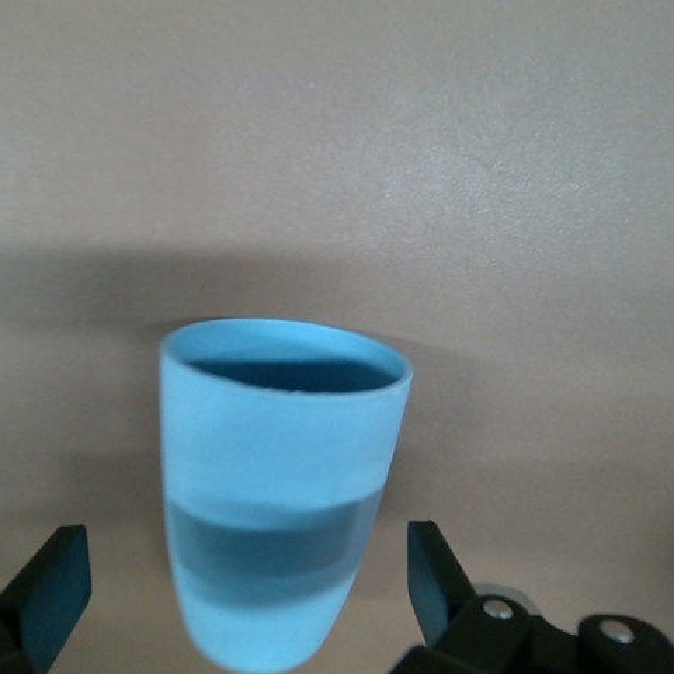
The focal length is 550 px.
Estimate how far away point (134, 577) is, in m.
0.226
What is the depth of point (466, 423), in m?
0.207
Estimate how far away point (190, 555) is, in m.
0.172
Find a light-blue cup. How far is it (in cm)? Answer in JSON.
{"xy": [284, 410], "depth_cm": 14.7}
